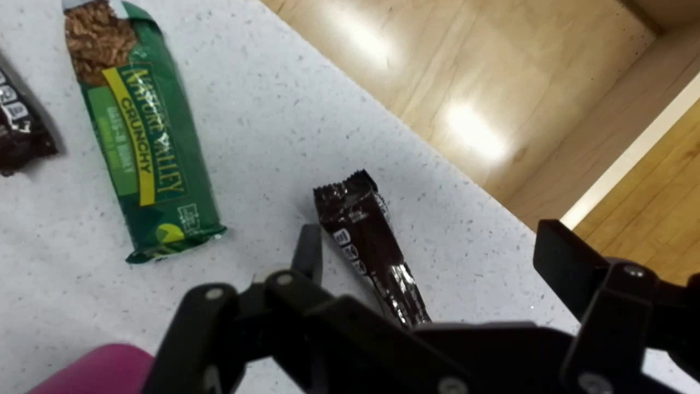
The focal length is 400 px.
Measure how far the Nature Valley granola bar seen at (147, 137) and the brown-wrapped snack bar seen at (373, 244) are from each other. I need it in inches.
4.7 in.
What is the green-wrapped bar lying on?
The green-wrapped bar is lying on a speckled white surface.
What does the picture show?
A black gripper is over a speckled white countertop with wrapped snack bars on it, beside an open wooden drawer.
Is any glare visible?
Yes, bright reflections on the wood
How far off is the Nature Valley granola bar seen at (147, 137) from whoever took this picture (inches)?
7.4 in.
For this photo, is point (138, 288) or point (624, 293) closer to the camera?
Point (624, 293).
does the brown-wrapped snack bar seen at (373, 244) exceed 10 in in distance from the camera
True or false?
False.
